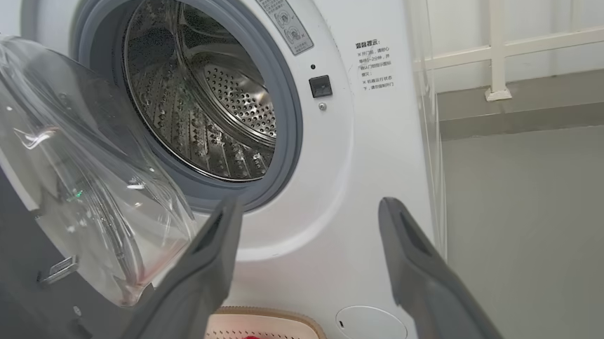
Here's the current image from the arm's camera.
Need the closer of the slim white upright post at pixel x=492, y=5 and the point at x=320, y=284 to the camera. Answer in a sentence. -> Of the point at x=320, y=284 and the slim white upright post at pixel x=492, y=5, the one nearer the lens is the point at x=320, y=284.
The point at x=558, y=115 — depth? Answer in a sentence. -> Along the camera's viewing axis, the point at x=558, y=115 is 0.880 m out.
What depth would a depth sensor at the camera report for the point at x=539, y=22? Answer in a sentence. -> The camera is separated from the point at x=539, y=22 by 0.865 m.
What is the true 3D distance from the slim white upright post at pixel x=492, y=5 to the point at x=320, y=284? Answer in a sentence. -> The real-world distance between the slim white upright post at pixel x=492, y=5 and the point at x=320, y=284 is approximately 0.794 m.
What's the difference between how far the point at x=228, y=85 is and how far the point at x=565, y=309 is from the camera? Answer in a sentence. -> The depth gap between the point at x=565, y=309 and the farther point at x=228, y=85 is 0.207 m.
